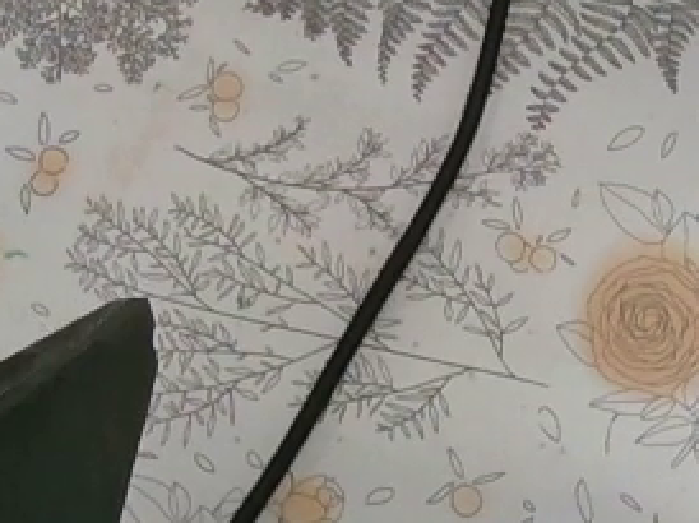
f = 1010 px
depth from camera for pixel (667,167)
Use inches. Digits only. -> 11.9
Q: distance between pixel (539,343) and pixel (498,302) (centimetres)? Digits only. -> 1.7
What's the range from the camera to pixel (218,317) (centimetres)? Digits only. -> 31.8
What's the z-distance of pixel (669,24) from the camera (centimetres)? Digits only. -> 30.7
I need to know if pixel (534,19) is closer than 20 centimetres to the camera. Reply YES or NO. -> NO
